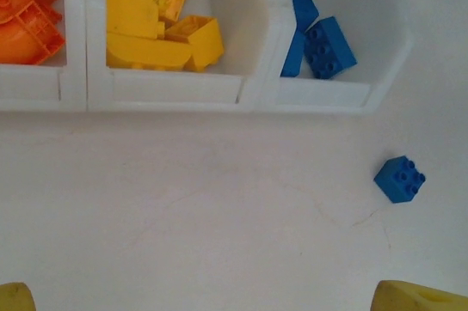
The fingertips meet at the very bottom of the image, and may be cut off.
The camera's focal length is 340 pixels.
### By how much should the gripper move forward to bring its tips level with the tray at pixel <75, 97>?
13.9 centimetres or so.

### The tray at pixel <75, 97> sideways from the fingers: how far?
For the tray at pixel <75, 97>: 7.8 centimetres left.

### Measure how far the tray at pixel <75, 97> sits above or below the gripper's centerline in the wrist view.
A correction of 2.4 centimetres up.

